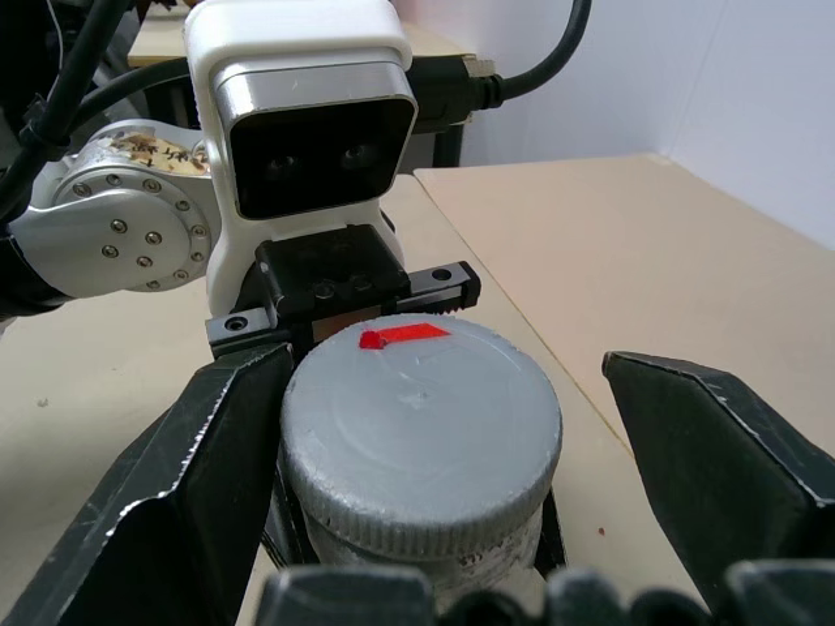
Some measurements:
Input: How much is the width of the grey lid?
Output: 1.7 inches
